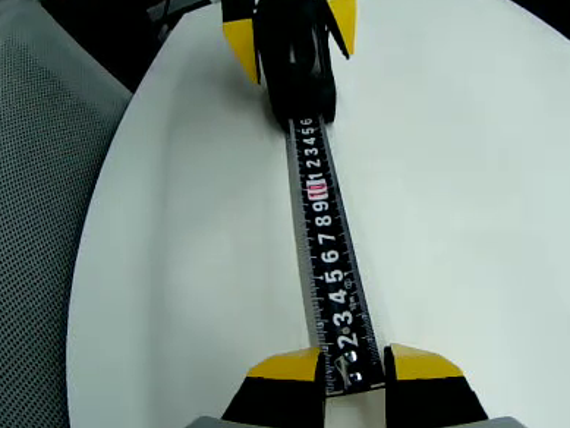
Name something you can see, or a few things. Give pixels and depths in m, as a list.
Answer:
- blade (323, 230): 0.153 m

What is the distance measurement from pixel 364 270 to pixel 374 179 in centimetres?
5.8

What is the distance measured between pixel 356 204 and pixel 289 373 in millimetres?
109

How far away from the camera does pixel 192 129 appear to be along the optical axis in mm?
246

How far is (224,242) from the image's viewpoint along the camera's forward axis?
17.7cm

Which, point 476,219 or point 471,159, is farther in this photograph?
point 471,159

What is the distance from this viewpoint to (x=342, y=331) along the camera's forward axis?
0.125 metres

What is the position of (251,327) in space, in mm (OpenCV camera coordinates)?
(-18, 56, 147)

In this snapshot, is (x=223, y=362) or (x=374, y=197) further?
(x=374, y=197)

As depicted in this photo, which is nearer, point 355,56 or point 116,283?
point 116,283

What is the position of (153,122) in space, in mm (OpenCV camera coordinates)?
(-129, -84, 271)

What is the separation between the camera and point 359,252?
0.155 metres

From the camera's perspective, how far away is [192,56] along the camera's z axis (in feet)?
1.110

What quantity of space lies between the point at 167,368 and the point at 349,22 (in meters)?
0.236

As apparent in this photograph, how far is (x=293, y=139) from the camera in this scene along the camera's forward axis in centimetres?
18.9

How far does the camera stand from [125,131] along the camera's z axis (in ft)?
0.909

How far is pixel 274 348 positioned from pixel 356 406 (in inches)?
1.84

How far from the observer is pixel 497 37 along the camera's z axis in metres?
0.249
